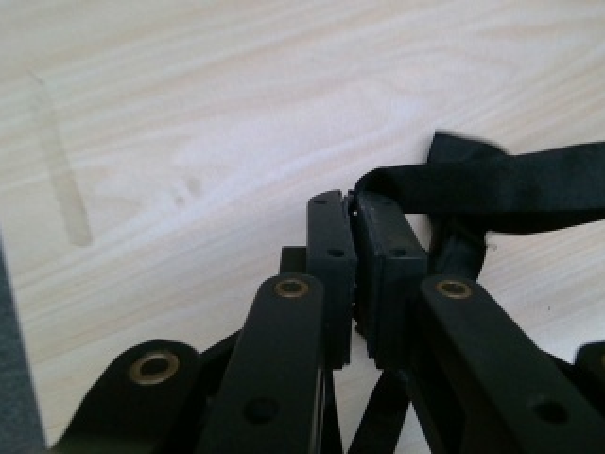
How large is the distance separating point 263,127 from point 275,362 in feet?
0.472

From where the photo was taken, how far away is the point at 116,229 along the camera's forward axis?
0.585 ft

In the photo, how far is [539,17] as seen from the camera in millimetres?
195

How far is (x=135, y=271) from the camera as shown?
174mm

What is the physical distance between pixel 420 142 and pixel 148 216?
0.405 ft

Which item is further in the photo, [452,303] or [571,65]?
[571,65]

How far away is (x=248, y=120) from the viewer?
188mm

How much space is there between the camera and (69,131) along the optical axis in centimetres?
19.1

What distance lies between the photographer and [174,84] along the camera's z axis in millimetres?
194

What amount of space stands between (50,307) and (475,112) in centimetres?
20.2

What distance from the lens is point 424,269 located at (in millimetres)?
84

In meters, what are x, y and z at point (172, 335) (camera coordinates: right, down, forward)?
(-0.052, 0.044, 0.167)

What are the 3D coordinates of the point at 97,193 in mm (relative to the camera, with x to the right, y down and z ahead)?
(-89, -14, 183)

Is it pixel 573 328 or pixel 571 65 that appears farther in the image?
pixel 571 65

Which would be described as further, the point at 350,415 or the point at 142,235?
the point at 142,235

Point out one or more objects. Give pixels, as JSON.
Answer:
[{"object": "flat fabric strap", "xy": [562, 178]}]

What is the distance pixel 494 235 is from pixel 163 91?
0.532ft

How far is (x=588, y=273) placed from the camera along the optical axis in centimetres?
16.5
